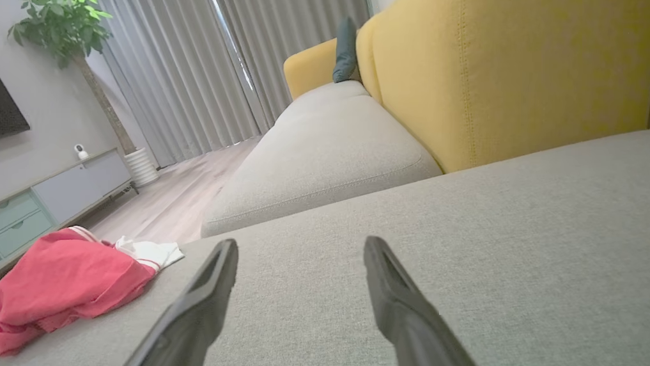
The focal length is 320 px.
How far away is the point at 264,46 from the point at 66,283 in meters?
3.679

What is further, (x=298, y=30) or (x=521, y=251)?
(x=298, y=30)

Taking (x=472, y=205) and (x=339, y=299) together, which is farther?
(x=472, y=205)

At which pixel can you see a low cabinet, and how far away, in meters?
(15, 207), 1.830 meters

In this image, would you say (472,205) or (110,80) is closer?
(472,205)

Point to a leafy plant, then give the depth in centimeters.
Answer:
[59,20], 264.2 centimeters

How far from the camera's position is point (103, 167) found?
2.681 m

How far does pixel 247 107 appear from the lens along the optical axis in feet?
12.643

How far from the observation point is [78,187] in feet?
7.708

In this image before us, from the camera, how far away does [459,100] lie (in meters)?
0.568

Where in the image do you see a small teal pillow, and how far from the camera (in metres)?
(344,49), 2.380 metres

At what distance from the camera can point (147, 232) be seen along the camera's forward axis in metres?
1.834

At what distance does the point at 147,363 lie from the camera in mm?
58

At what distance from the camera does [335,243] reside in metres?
0.351

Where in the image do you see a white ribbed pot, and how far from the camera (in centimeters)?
(142,167), 328.5 centimeters

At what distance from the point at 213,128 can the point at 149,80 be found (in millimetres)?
914

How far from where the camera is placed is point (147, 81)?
147.12 inches

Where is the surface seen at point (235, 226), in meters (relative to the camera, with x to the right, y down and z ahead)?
(-0.199, 0.097, 0.680)

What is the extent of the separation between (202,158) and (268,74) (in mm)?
1245

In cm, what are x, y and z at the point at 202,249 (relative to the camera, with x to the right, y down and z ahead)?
(-19.0, 10.3, 46.5)

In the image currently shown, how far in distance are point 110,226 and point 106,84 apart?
212.0cm
